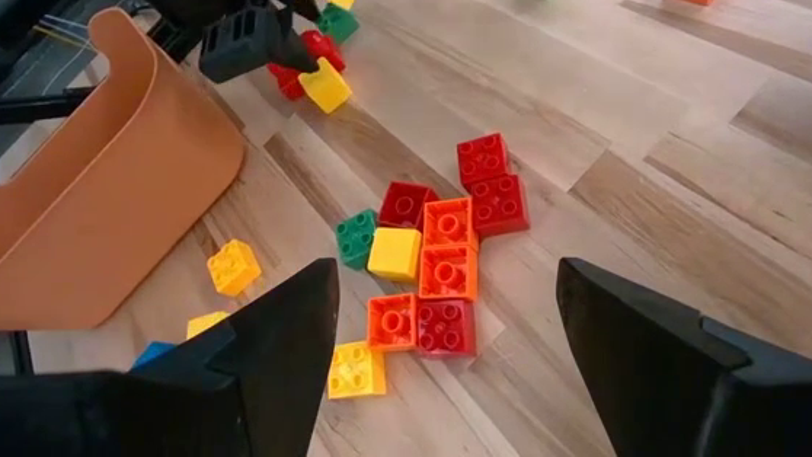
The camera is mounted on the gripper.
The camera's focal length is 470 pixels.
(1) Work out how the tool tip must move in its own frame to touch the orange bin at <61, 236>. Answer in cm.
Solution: left 26.9 cm, down 9.5 cm, forward 21.8 cm
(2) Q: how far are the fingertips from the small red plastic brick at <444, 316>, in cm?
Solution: about 18.1 cm
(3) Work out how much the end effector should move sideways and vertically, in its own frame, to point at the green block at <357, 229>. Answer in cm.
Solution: left 4.8 cm, down 8.4 cm
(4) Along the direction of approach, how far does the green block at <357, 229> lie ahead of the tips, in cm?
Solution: about 20.8 cm
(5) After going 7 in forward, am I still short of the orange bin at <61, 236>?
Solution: yes
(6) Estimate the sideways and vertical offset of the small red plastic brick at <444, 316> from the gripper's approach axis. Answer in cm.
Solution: right 1.0 cm, down 11.1 cm
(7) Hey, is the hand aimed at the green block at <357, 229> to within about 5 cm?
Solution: no
